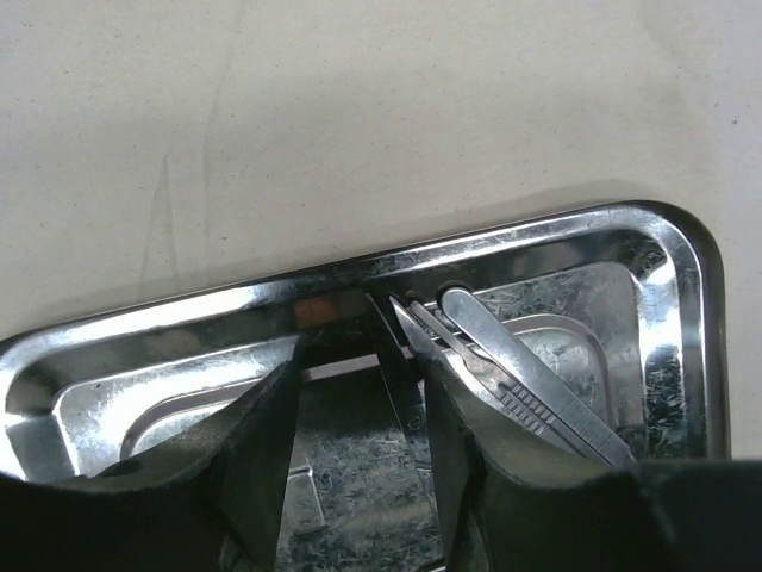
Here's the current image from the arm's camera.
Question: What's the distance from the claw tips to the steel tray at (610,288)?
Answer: 8.7cm

